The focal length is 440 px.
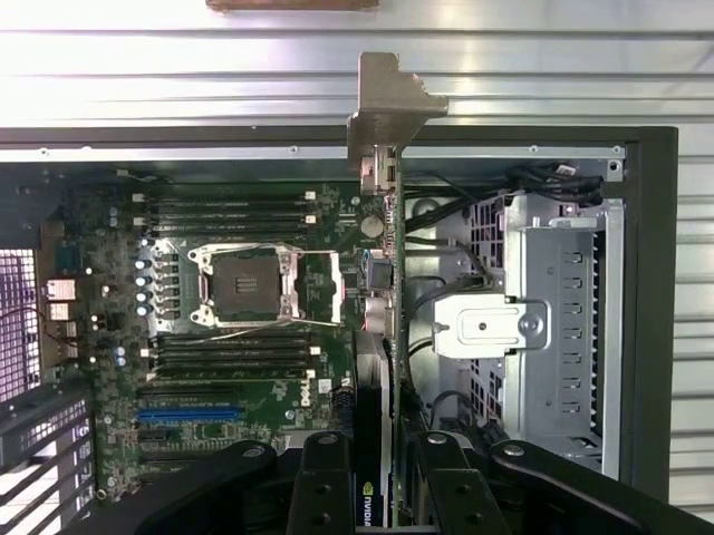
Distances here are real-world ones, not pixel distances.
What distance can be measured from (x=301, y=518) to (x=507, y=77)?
442mm

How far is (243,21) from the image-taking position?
404mm

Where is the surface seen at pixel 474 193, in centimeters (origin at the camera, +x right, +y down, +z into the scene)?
(10.4, -6.9, 38.4)

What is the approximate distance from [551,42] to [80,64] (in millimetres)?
443

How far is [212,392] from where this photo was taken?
15.52 inches

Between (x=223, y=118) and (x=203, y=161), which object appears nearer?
(x=203, y=161)

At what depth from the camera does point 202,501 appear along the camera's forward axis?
82 mm

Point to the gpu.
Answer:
[391, 280]

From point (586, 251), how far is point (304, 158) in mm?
220

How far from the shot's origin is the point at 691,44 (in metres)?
0.424

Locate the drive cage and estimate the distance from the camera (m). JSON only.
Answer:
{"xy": [559, 323], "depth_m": 0.326}

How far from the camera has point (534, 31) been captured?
41.8 centimetres

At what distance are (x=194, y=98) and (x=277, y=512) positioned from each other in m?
0.400

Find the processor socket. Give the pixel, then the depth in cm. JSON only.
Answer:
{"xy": [247, 284], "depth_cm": 39.3}

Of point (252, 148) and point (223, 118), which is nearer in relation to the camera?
point (252, 148)

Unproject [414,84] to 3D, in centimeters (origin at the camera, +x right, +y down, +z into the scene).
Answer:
(1.6, -5.1, 11.9)

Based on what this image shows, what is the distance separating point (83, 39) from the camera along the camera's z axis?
40.0 cm

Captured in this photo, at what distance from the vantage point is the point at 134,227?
0.388 metres

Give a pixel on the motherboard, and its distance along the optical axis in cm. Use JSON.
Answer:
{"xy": [223, 323], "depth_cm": 39.5}

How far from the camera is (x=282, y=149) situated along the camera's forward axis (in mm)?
245

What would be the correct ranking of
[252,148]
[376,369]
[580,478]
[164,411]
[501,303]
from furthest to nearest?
[164,411] → [501,303] → [252,148] → [376,369] → [580,478]
